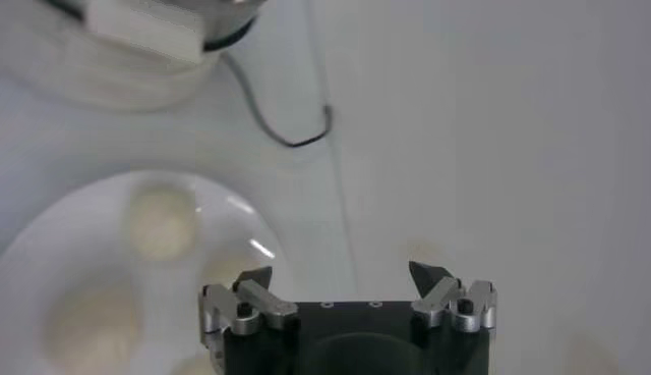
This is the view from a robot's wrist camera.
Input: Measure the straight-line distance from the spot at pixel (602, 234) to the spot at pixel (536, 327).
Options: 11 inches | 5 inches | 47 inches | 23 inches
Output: 5 inches
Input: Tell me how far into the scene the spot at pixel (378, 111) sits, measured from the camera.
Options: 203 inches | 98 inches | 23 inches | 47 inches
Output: 23 inches
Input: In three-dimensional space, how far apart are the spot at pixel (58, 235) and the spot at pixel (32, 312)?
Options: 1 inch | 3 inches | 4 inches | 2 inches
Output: 3 inches
